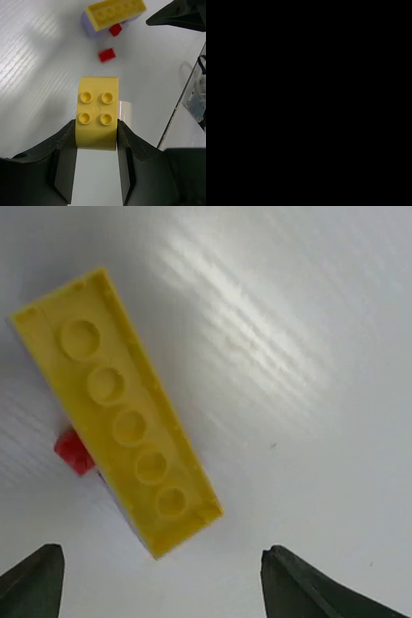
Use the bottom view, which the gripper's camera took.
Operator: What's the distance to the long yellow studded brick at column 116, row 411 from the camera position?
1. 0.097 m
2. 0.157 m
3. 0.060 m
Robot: 2
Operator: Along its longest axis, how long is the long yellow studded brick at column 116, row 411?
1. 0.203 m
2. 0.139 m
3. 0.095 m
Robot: 3
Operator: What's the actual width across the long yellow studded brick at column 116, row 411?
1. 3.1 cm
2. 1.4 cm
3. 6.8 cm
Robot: 1
